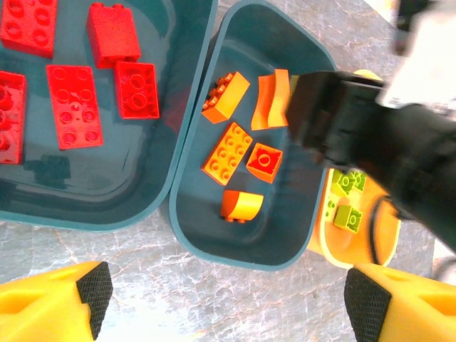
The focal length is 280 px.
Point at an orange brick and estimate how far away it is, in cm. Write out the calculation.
Location: (221, 165)
Edges: (212, 178), (243, 130)
Apparent size = √((243 - 212)² + (178 - 130)²) = 57 px
Real size ≈ 6.4 cm
Distance = focal length × real size / apparent size = 280 × 6.4 / 57 = 31.4 cm
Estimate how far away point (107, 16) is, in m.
0.221
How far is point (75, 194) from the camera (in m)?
0.235
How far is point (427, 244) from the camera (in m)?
0.571
